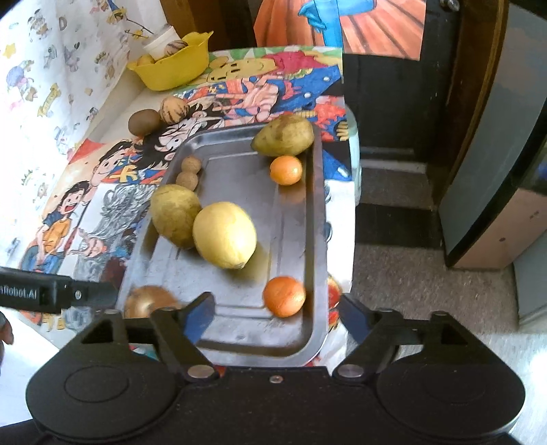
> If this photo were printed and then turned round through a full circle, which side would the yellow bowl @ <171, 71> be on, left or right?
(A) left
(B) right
(A) left
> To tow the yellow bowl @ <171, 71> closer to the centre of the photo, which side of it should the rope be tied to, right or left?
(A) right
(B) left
(A) right
